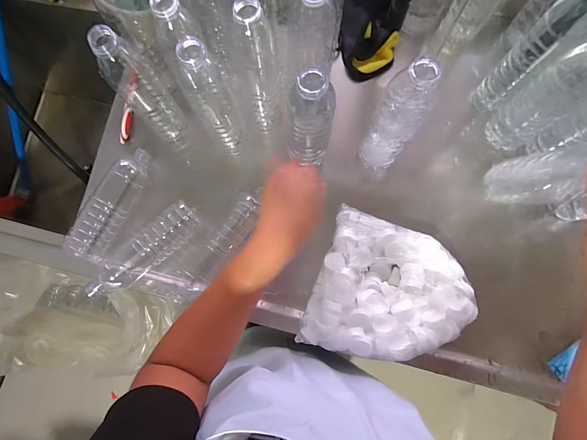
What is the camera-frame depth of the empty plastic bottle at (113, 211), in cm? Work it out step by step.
Opposite edges: (139, 149), (79, 257)
Actual size parallel to the image plane ≈ 20.8 cm
Size in the image = sqrt((139 - 79)^2 + (257 - 149)^2) = 124 px
Focal length ≈ 310 px
Depth = focal length * actual size / size in the image = 310 * 20.8 / 124 = 52.0 cm
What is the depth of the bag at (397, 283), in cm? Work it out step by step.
Opposite edges: (320, 269), (474, 321)
Actual size parallel to the image plane ≈ 23.0 cm
Size in the image = sqrt((474 - 320)^2 + (321 - 269)^2) = 163 px
Depth = focal length * actual size / size in the image = 310 * 23.0 / 163 = 43.7 cm
